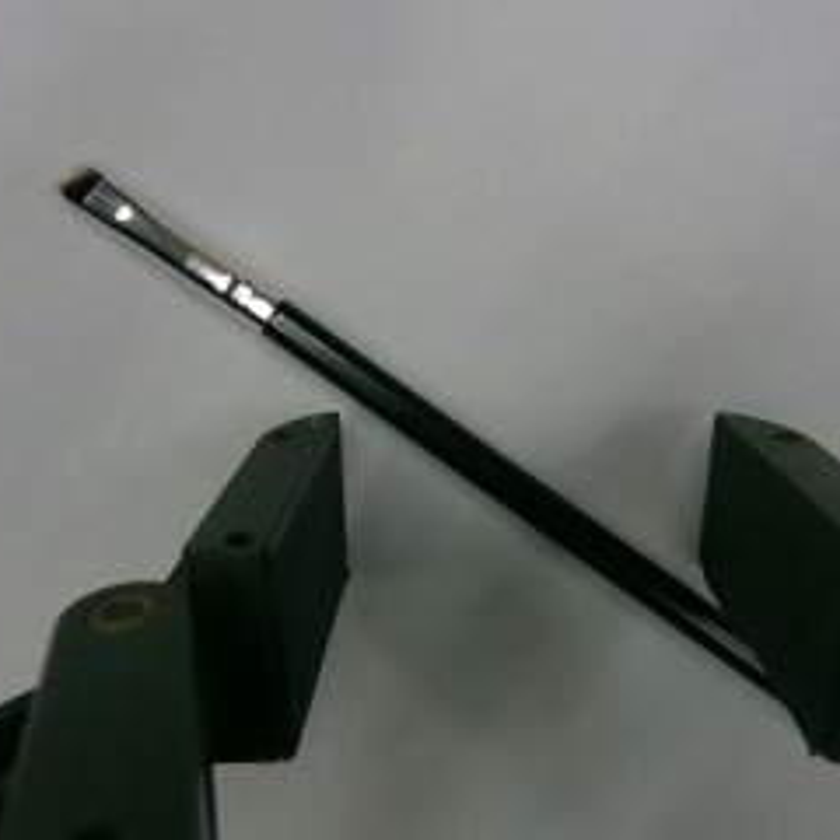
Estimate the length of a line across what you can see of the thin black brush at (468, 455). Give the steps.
Actual size ~ 12.1 cm
Edge pixels: (71, 175), (740, 647)
Size in the image = sqrt((740 - 71)**2 + (647 - 175)**2) = 819 px
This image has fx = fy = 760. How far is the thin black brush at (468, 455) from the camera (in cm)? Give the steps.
Distance = focal length * actual size / size in the image = 760 * 12.1 / 819 = 11.2 cm
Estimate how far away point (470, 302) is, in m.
0.11
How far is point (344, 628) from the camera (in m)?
0.11
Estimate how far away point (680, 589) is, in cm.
11.3
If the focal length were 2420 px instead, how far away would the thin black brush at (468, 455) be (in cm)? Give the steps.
Distance = focal length * actual size / size in the image = 2420 * 12.1 / 819 = 35.8 cm
